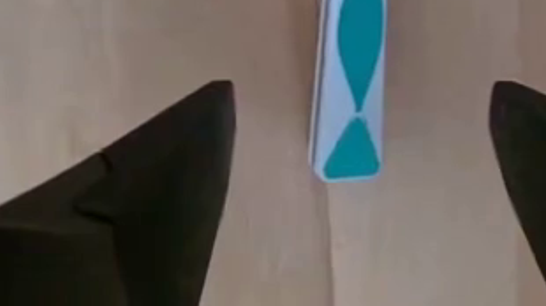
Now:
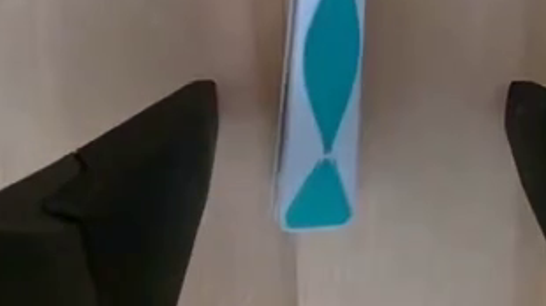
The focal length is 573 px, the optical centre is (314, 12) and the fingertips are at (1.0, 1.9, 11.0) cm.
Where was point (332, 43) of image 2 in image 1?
[360, 19]
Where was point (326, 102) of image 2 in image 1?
[357, 69]
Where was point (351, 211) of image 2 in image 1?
[379, 163]
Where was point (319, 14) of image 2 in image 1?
out of view
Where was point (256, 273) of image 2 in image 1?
[294, 223]
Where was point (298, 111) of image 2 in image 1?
[332, 77]
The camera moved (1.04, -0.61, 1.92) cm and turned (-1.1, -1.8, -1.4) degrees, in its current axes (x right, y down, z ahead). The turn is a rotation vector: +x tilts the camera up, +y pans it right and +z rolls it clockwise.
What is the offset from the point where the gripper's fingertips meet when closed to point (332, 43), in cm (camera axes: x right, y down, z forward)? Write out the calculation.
In image 1: (360, 19)
Lens distortion: small
With the camera's turn undone = (360, 19) rotated by (1.1, 1.8, 1.4) degrees = (378, 9)
Shift in x = 378 - 332 = 46 px
Pixels from centre = 378 - 314 = 64 px
Depth = (focal length * move right - pixels from centre * move ahead) / shift = (573 * 1.04 - 64 * 1.92) / 46 = (595.92 - 122.88) / 46 = 473.04 / 46 = 10.3 cm
Right of the camera = (x - centre x) * depth / focal length = (332 - 314) * 10.3 / 573 = 0.3 cm
Down from the camera = (y - centre y) * depth / focal length = (43 - 12) * 10.3 / 573 = 0.6 cm
From the fingertips = (right, down, depth) - fingertips = (0.3, 0.6, 10.3) - (1.0, 1.9, 11.0) = (-0.7, -1.3, -0.7) cm
Between the fingers? maybe
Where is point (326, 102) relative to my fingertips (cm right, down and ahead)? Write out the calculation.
In image 1: (357, 69)
Lens distortion: small
With the camera's turn undone = (357, 69) rotated by (1.1, 1.8, 1.4) degrees = (374, 59)
Shift in x = 374 - 326 = 48 px
Pixels from centre = 374 - 314 = 60 px
Depth = (focal length * move right - pixels from centre * move ahead) / shift = (573 * 1.04 - 60 * 1.92) / 48 = (595.92 - 115.2) / 48 = 480.72 / 48 = 10.0 cm
Right of the camera = (x - centre x) * depth / focal length = (326 - 314) * 10.0 / 573 = 0.2 cm
Down from the camera = (y - centre y) * depth / focal length = (102 - 12) * 10.0 / 573 = 1.6 cm
From the fingertips = (right, down, depth) - fingertips = (0.2, 1.6, 10.0) - (1.0, 1.9, 11.0) = (-0.8, -0.3, -1.0) cm
Between the fingers? yes
